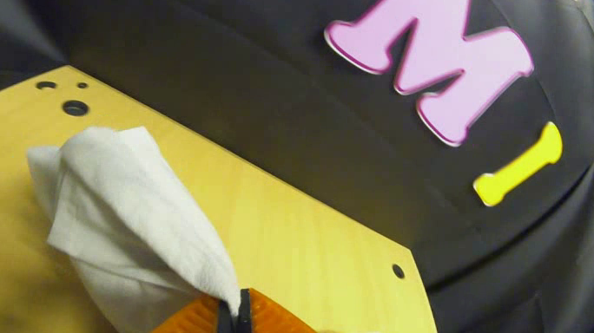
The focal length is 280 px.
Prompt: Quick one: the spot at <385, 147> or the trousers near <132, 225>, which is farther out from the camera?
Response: The spot at <385, 147>.

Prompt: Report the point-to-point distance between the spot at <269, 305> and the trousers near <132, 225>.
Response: 2.9 in.

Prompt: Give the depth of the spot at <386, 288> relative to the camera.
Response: 22.7 in.

